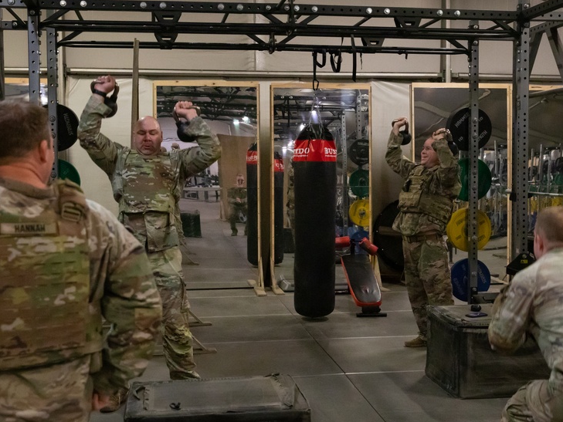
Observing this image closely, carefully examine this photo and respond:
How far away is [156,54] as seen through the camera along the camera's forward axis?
8253mm

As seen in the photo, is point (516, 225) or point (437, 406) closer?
point (437, 406)

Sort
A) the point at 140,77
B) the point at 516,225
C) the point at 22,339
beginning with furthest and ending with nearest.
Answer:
the point at 140,77, the point at 516,225, the point at 22,339

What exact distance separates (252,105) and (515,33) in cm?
390

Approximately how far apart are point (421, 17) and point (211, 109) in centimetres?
399

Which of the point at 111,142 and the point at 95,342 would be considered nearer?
the point at 95,342

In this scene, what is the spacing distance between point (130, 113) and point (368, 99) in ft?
9.83

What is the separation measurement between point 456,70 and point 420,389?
544cm

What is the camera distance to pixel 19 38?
8.08 meters

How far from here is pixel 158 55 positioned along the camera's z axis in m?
8.25

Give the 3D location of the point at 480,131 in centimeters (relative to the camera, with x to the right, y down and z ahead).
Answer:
(186, -74, 613)

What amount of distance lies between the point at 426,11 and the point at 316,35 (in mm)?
947

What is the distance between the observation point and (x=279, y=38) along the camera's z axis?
347 inches

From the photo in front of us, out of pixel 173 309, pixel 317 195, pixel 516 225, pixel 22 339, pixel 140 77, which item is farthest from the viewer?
pixel 140 77

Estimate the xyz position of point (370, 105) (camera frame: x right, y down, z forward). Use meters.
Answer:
(1.12, -1.33, 8.25)

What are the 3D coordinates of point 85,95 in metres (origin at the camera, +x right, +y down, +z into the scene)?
(-2.42, -1.43, 8.11)

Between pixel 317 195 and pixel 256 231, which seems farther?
pixel 256 231

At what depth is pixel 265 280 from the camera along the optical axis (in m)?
8.39

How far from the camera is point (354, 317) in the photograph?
22.0ft

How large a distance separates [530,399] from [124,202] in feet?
9.00

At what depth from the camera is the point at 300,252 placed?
242 inches

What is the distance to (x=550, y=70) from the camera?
894cm

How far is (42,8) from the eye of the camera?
438 centimetres
